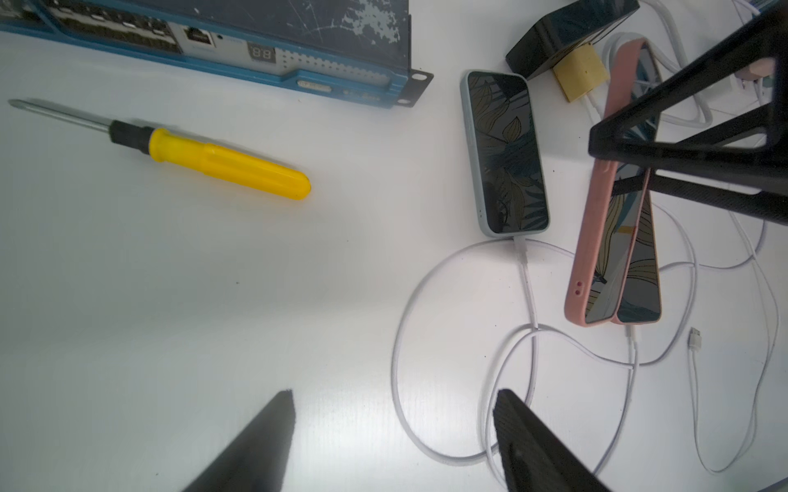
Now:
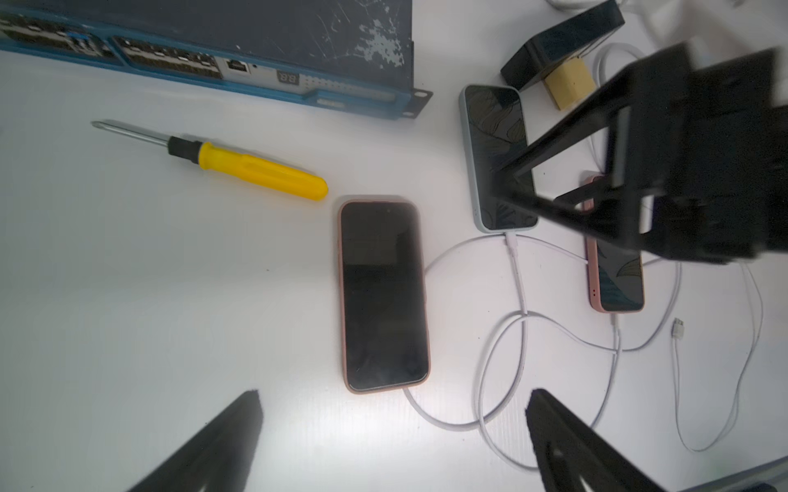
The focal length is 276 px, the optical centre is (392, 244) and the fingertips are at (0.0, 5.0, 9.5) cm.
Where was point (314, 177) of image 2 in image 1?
[294, 172]
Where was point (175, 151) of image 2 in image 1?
[120, 139]
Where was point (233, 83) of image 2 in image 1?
[195, 59]
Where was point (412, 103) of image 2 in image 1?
[409, 87]
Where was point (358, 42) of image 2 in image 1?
[346, 12]
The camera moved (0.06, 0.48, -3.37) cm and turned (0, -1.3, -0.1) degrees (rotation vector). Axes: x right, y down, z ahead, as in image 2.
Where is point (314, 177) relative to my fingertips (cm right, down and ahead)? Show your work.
Match in image 1: (294, 172)
Lens distortion: small
Without the rotation = (294, 172) rotated by (0, 1.3, 0.1) degrees = (301, 172)
Parallax in x = 301 - 314 = -13 px
Pixels from centre = 301 - 392 = -91 px
Depth = (focal length * move right - pixels from centre * move ahead) / parallax = (276 * 0.06 - (-91) * (-3.37)) / (-13) = (16.56 - 306.67) / (-13) = -290.11 / (-13) = 22.3 cm
Right of the camera ~ -6.3 cm
Down from the camera ~ -5.1 cm
From the fingertips = (right, down, depth) - fingertips = (-6.3, -5.1, 22.3) - (0.0, 5.0, 9.5) = (-6.3, -10.1, 12.8) cm
Between the fingers? no
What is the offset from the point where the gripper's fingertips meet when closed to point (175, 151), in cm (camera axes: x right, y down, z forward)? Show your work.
Match in image 1: (120, 139)
Lens distortion: small
Without the rotation = (120, 139) rotated by (0, 1.3, 0.1) degrees = (132, 141)
Parallax in x = 132 - 175 = -43 px
Pixels from centre = 132 - 392 = -260 px
Depth = (focal length * move right - pixels from centre * move ahead) / parallax = (276 * 0.06 - (-260) * (-3.37)) / (-43) = (16.56 - 876.2) / (-43) = -859.64 / (-43) = 20.0 cm
Right of the camera ~ -15.8 cm
Down from the camera ~ -6.3 cm
From the fingertips = (right, down, depth) - fingertips = (-15.8, -6.3, 20.0) - (0.0, 5.0, 9.5) = (-15.8, -11.3, 10.5) cm
Between the fingers? no
